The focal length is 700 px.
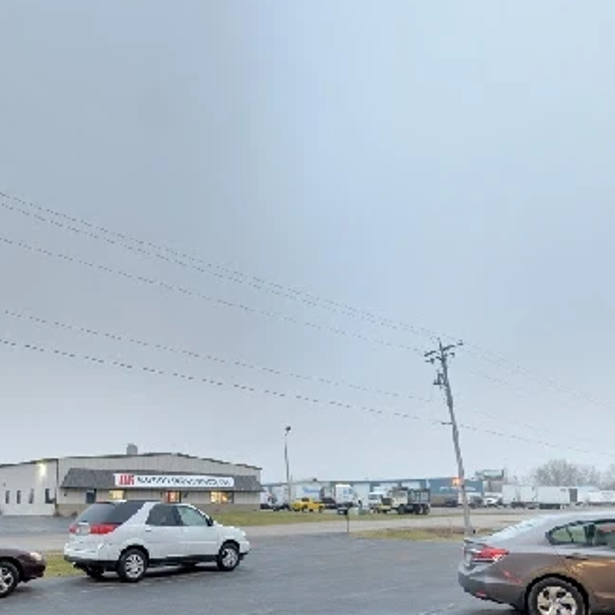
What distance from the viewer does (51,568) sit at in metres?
16.3

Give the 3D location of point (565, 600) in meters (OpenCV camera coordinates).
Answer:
(3.38, 3.97, 9.45)

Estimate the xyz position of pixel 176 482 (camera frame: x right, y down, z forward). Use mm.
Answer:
(-12558, 16913, 64198)

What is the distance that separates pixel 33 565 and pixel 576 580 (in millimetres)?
9330

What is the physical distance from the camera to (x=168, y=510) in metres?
15.7

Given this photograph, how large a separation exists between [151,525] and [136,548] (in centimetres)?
71

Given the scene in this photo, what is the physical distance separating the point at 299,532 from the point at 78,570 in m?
21.6

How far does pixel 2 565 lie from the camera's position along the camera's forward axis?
470 inches

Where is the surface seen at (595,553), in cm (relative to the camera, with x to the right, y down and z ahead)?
(379, 337, 963)

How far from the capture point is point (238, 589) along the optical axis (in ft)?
42.9

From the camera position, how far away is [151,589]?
12965mm

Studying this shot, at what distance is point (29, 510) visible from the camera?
66713mm

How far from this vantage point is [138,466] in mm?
66881

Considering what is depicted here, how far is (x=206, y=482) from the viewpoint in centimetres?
6772

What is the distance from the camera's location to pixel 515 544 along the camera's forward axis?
393 inches
